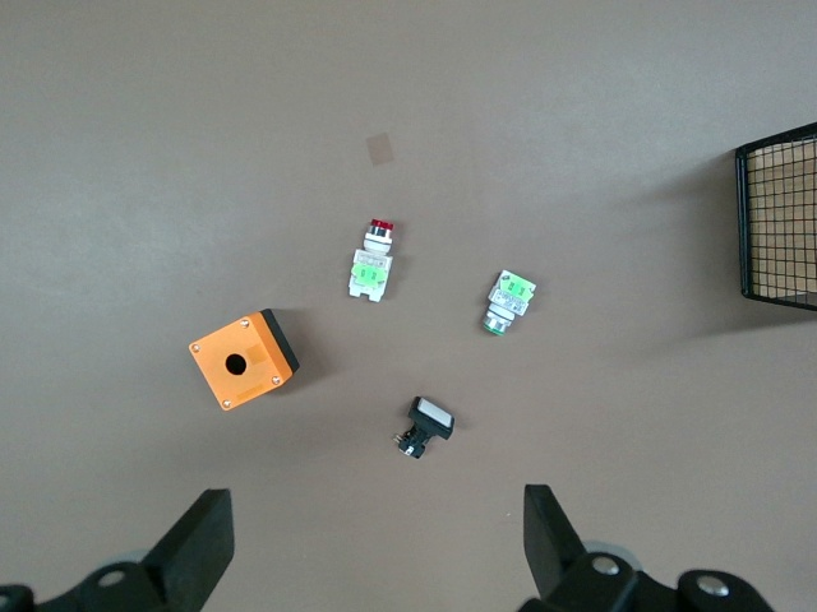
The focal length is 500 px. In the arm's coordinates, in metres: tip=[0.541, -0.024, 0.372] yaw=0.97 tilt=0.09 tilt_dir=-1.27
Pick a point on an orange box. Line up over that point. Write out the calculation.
Orange box: at (245, 360)
Going straight down, the gripper lands at: (422, 313)
Gap right in the image ~ -0.173 m
Gap up in the image ~ -0.034 m
Image right, in the arm's axes = (cos(yaw), sin(yaw)) = (cos(0.97), sin(0.97)) = (0.565, 0.825)
Image up, in the arm's axes = (-sin(yaw), cos(yaw)) = (-0.825, 0.565)
Move = gap right * image right + gap up * image up = -0.173 * (0.565, 0.825) + (-0.034) * (-0.825, 0.565) = (-0.070, -0.162) m
Goal = tip + move = (0.541, -0.024) + (-0.070, -0.162) = (0.471, -0.186) m
Length of the move = sqrt((-0.070)**2 + (-0.162)**2) = 0.176 m
Lined up before the move (within 0.02 m)? 0.176 >= 0.02, so no
